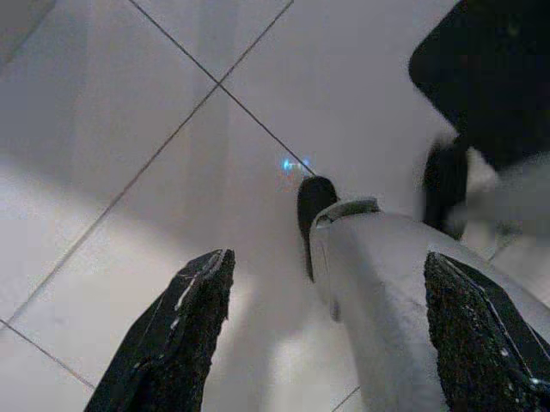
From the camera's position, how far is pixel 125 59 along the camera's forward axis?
22.86 inches

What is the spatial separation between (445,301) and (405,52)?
2.019ft

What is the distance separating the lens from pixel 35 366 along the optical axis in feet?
2.053

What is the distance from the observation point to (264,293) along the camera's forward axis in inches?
24.70

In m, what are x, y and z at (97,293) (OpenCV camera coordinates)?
(-0.319, 0.156, 0.617)

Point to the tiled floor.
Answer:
[130,128]

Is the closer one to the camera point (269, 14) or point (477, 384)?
point (477, 384)

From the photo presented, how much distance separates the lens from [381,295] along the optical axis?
0.141 m

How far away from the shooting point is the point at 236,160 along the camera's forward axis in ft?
1.997

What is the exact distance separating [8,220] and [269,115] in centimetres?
48.8

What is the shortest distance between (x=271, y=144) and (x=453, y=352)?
542 millimetres

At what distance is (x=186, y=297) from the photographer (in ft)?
0.279

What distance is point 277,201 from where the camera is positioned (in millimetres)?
616

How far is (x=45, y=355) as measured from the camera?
626 mm

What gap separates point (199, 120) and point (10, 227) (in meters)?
0.379

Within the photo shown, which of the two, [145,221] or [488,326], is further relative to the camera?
[145,221]

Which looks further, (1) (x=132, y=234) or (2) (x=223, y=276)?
(1) (x=132, y=234)

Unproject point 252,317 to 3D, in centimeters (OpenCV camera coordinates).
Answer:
(-4.6, 20.1, 62.9)
